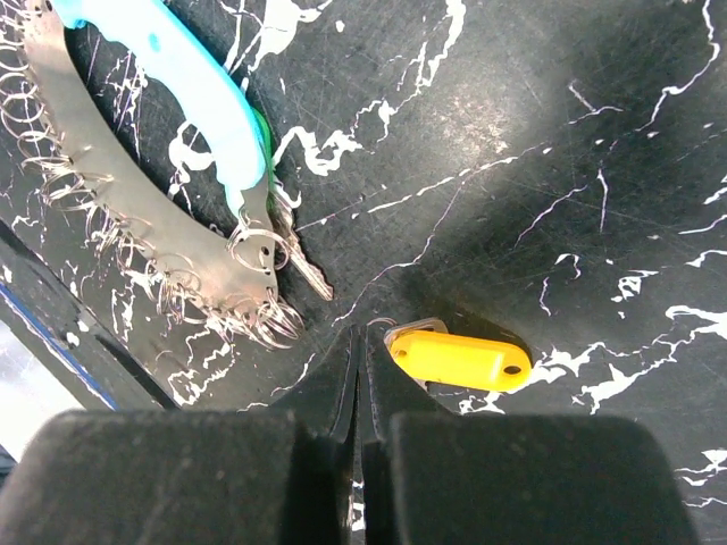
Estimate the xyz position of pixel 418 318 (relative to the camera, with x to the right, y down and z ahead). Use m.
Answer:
(0.021, 0.016, 0.170)

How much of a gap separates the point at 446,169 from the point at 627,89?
51 mm

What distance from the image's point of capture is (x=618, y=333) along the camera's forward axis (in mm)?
135

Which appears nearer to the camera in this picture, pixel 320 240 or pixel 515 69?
pixel 515 69

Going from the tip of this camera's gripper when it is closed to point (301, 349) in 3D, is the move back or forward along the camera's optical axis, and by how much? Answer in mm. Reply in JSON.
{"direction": "forward", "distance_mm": 64}

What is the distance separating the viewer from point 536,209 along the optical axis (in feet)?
0.425

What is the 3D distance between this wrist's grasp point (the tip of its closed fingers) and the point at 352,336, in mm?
18

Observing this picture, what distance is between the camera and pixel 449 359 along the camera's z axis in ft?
0.500

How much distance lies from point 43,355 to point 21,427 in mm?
278

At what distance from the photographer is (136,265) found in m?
0.251

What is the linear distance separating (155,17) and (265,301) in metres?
0.115

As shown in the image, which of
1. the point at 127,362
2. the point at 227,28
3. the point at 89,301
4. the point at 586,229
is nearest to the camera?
the point at 586,229

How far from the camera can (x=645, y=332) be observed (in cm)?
13.0

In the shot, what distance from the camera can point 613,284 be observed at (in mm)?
129

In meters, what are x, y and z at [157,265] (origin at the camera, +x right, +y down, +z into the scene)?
(-0.108, -0.006, 0.231)

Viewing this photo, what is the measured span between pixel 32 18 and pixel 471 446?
256mm

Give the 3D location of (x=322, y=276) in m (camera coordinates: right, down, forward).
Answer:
(-0.017, 0.000, 0.182)

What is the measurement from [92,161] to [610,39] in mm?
225

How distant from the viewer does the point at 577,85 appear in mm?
111

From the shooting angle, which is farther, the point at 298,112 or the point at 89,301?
the point at 89,301

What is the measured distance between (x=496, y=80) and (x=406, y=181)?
4.1cm

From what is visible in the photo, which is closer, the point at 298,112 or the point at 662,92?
the point at 662,92

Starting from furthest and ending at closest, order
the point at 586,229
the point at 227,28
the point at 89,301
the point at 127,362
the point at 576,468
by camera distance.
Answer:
the point at 127,362, the point at 89,301, the point at 227,28, the point at 586,229, the point at 576,468

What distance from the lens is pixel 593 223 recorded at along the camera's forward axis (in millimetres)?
124

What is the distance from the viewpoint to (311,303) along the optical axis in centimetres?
19.5

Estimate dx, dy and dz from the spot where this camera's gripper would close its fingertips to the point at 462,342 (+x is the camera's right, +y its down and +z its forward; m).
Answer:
(0.035, 0.002, 0.002)

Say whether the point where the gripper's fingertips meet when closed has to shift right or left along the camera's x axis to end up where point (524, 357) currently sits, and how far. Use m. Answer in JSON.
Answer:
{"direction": "right", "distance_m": 0.055}
